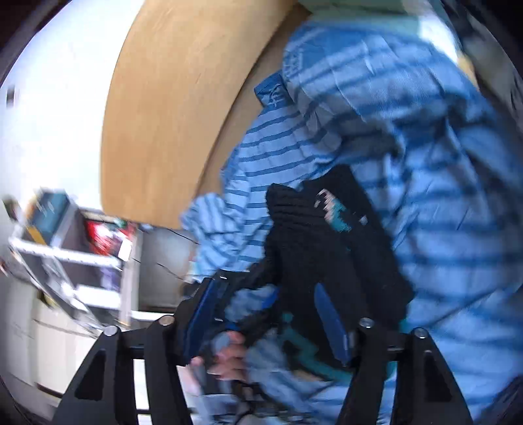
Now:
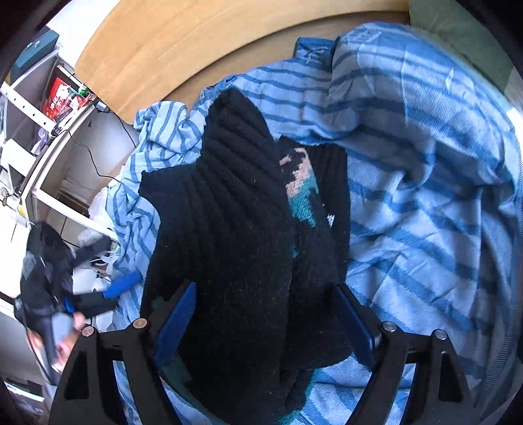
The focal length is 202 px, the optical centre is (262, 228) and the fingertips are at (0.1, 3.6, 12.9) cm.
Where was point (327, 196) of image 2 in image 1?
[353, 205]
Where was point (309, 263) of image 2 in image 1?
[361, 258]
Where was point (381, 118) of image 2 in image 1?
[351, 127]
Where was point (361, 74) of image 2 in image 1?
[316, 104]
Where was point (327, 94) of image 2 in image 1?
[307, 128]
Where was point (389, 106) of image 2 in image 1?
[348, 116]
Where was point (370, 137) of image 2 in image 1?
[355, 141]
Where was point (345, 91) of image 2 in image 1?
[316, 121]
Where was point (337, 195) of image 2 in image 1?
[358, 202]
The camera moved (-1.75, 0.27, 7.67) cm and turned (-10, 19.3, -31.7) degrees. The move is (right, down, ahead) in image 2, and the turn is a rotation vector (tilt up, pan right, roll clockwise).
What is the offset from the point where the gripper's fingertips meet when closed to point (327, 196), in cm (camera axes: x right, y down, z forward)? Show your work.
Match in image 1: (353, 205)
Lens distortion: too large to triangulate
Depth by eye ~ 17.3 cm
Right of the camera ~ 5.8 cm
Down from the camera ~ -2.8 cm
Offset = (right, down, depth) - fingertips = (5.8, -2.8, 17.3) - (0.1, 3.6, 12.9) = (5.7, -6.4, 4.4) cm
Between the fingers? no
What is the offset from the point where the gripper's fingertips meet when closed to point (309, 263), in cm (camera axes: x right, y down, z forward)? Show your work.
Match in image 1: (361, 258)
Lens distortion: too large to triangulate
Depth by eye ~ 12.3 cm
Right of the camera = (x - centre x) * depth / focal length = (309 - 262) * 12.3 / 202 = 2.9 cm
Down from the camera = (y - centre y) * depth / focal length = (263 - 228) * 12.3 / 202 = 2.1 cm
Offset = (right, down, depth) - fingertips = (2.9, 2.1, 12.3) - (0.1, 3.6, 12.9) = (2.8, -1.5, -0.6) cm
Between the fingers? maybe
